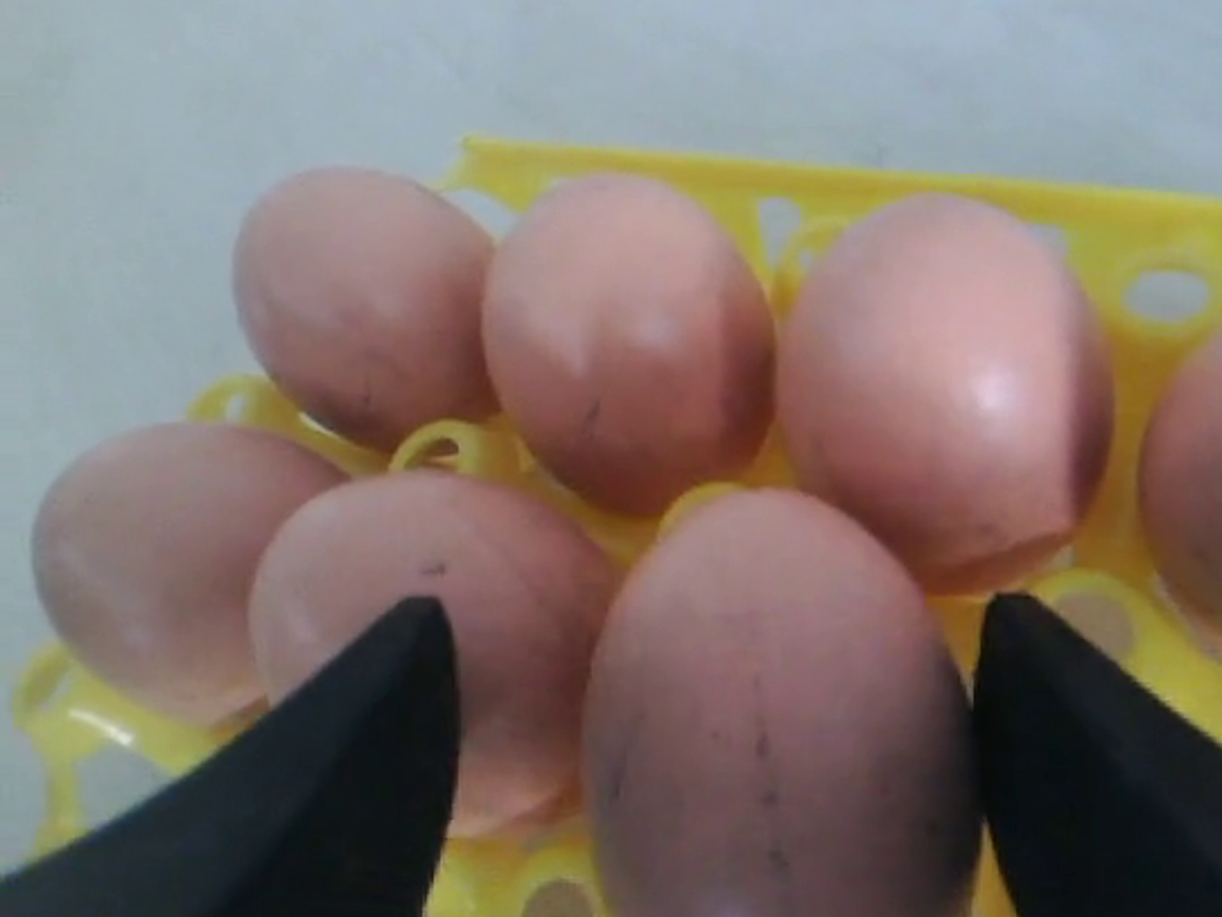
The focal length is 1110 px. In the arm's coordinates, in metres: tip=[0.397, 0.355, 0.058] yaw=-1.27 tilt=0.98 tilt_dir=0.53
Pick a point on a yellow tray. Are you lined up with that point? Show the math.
Yellow tray: pixel (509, 902)
Spot straight below the gripper: (714, 670)
Error right in the picture ≈ -0.031 m
Error up in the picture ≈ -0.019 m
Picture right, in the arm's axes = (cos(yaw), sin(yaw)) = (cos(-1.27), sin(-1.27)) = (0.296, -0.955)
Picture up, in the arm's axes = (-sin(yaw), cos(yaw)) = (0.955, 0.296)
Move = error right × picture right + error up × picture up = -0.031 × (0.296, -0.955) + (-0.019) × (0.955, 0.296) = (-0.027, 0.024) m
Goal = tip + move = (0.397, 0.355) + (-0.027, 0.024) = (0.370, 0.379) m
Length of the move = √((-0.027)² + 0.024²) = 0.036 m
Lined up (within 0.02 m)? 0.036 ≥ 0.02, so no
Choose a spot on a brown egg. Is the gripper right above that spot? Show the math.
Brown egg: pixel (780, 793)
Spot straight below the gripper: (714, 670)
Error right in the picture ≈ 0.011 m
Error up in the picture ≈ -0.017 m
Picture right, in the arm's axes = (cos(yaw), sin(yaw)) = (cos(-1.27), sin(-1.27)) = (0.296, -0.955)
Picture up, in the arm's axes = (-sin(yaw), cos(yaw)) = (0.955, 0.296)
Move = error right × picture right + error up × picture up = 0.011 × (0.296, -0.955) + (-0.017) × (0.955, 0.296) = (-0.013, -0.016) m
Goal = tip + move = (0.397, 0.355) + (-0.013, -0.016) = (0.384, 0.339) m
Length of the move = √((-0.013)² + (-0.016)²) = 0.021 m
Lined up (within 0.02 m)? 0.021 ≥ 0.02, so no
